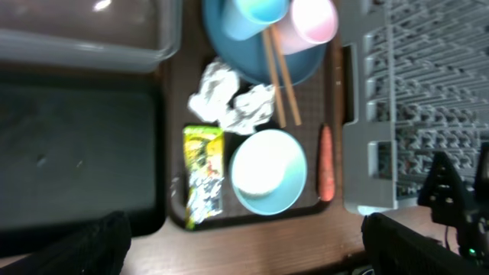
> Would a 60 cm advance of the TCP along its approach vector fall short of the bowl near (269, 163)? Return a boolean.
False
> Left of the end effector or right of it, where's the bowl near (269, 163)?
I'd say right.
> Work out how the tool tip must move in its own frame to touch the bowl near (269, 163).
You'd move 3.6 cm to the right, 13.5 cm down and 26.3 cm forward.
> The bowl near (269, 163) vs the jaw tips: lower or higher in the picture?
In the picture, the bowl near (269, 163) appears higher than the jaw tips.
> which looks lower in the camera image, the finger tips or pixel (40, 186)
In the camera image, the finger tips appear lower than pixel (40, 186).
